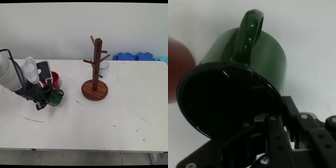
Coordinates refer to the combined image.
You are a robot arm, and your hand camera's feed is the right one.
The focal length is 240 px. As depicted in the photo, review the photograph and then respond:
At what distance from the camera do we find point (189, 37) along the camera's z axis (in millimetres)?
312

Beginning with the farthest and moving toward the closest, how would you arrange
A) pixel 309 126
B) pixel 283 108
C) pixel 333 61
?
pixel 333 61
pixel 283 108
pixel 309 126

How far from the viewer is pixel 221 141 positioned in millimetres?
129

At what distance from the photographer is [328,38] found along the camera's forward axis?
0.286m

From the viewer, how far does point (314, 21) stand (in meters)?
0.287

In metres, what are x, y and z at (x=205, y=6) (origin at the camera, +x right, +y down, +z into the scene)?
(-0.059, -0.097, 0.306)

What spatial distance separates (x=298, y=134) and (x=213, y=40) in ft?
0.638

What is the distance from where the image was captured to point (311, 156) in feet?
0.374

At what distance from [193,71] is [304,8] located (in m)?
0.176

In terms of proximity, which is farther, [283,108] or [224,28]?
[224,28]

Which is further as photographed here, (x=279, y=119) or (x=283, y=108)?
(x=283, y=108)

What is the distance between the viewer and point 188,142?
0.322 m

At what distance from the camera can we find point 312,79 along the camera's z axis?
0.959ft

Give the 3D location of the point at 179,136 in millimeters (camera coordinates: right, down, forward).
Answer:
(-97, 70, 323)

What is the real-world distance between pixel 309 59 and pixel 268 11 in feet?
0.247

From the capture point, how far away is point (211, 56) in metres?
0.175
